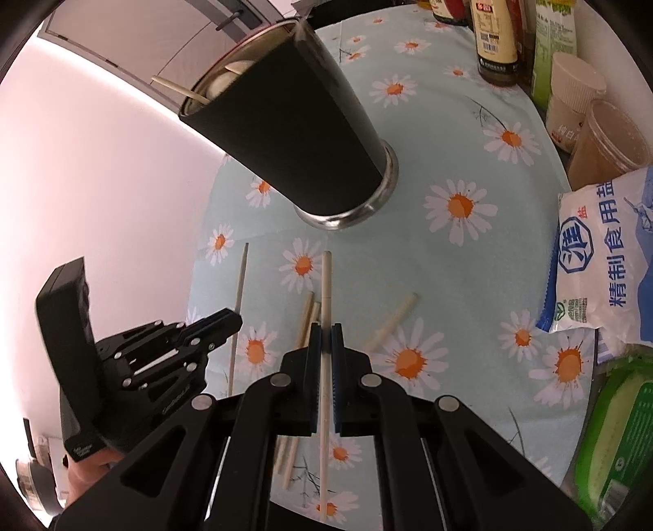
Weighing the point at (127, 325) against the pale rounded utensil at pixel (229, 75) for camera distance, the nearer is the pale rounded utensil at pixel (229, 75).
The 3D distance between the point at (394, 119) and the cup at pixel (294, 135) comes to 16.4 cm.
As for the cup at pixel (294, 135) and the point at (394, 119), the farther away is the point at (394, 119).
The point at (468, 274) is at a depth of 16.9 cm.
From the point at (127, 325) to the point at (468, 274) it is 153.2 cm.
The camera sees the point at (155, 416) at a depth of 10.0 cm.
Depth comparison of the point at (279, 347) and the point at (295, 145): the farther is the point at (279, 347).
From where the picture was taken, the point at (232, 196) is about 33.8 cm away.
